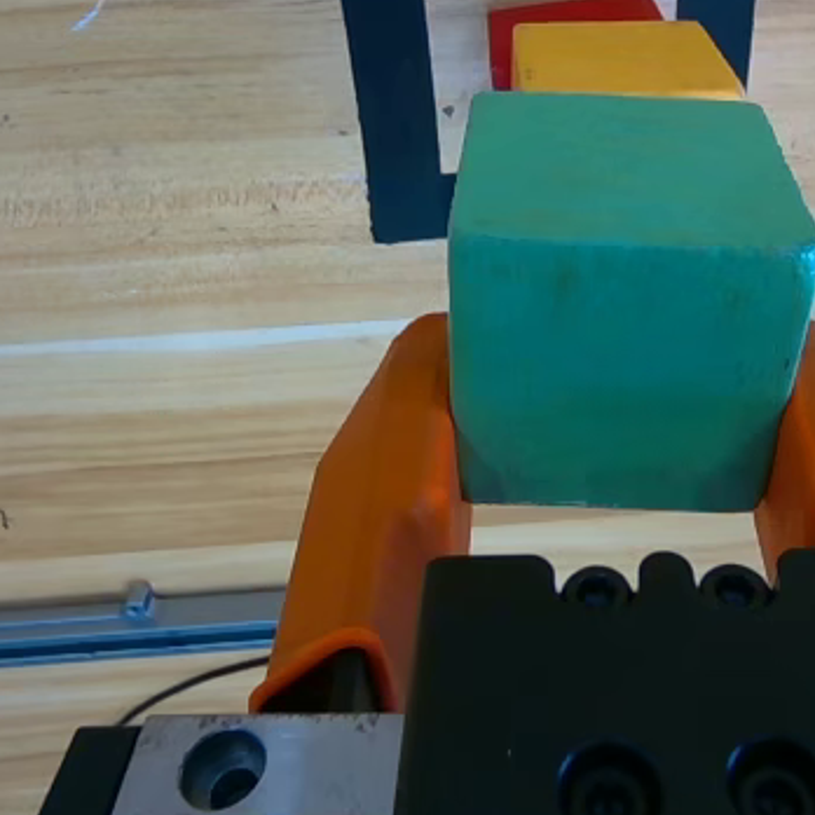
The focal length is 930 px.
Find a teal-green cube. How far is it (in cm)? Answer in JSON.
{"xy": [633, 237], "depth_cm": 9.6}
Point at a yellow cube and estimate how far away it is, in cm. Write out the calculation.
Position in the image: (607, 59)
Edges: (514, 60), (724, 60)
Size in pixels = 724 - 514 = 210 px
Actual size ≈ 3.8 cm
Distance = focal length × actual size / size in pixels = 930 × 3.8 / 210 = 16.8 cm
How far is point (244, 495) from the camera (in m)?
0.308
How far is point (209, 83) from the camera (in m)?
0.230
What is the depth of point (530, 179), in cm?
10.5
